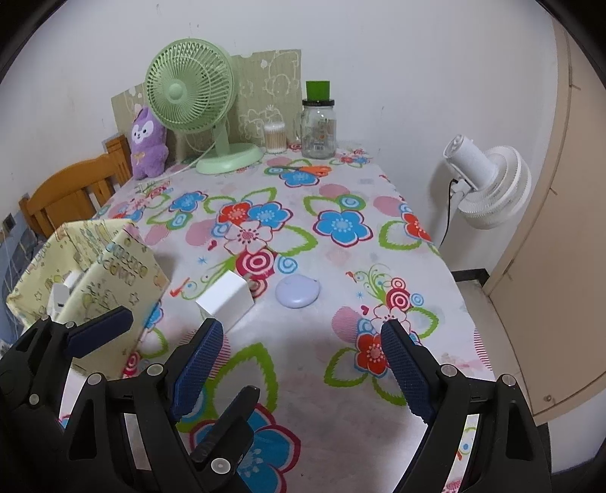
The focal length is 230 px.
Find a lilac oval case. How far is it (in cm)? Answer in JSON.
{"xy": [295, 291], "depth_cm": 23.2}
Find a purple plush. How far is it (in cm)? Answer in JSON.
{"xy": [148, 135], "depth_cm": 46.0}
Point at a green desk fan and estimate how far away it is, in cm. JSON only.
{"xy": [190, 84], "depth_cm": 30.1}
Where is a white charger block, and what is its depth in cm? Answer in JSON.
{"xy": [226, 302], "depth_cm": 19.1}
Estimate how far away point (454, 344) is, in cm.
18.1
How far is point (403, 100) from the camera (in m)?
0.504
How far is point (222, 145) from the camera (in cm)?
49.3
